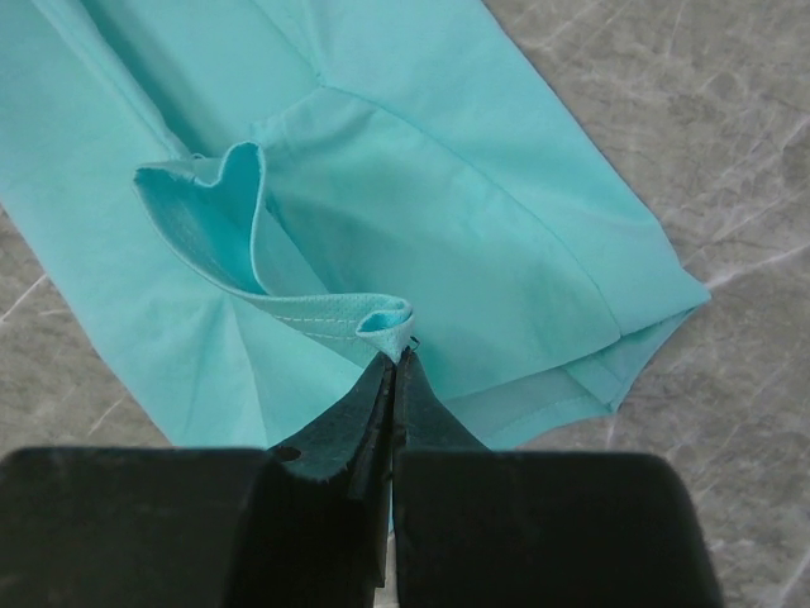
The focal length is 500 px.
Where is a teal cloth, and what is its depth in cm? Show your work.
Location: (363, 177)
Endpoints: (15, 223), (657, 223)
Size in the image = 657 − 15 = 642 px
True size ≈ 32.7 cm
Depth = focal length × true size / size in the image = 500 × 32.7 / 642 = 25.5 cm
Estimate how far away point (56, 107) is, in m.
0.247
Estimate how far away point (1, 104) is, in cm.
24.6
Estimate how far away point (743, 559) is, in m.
0.267
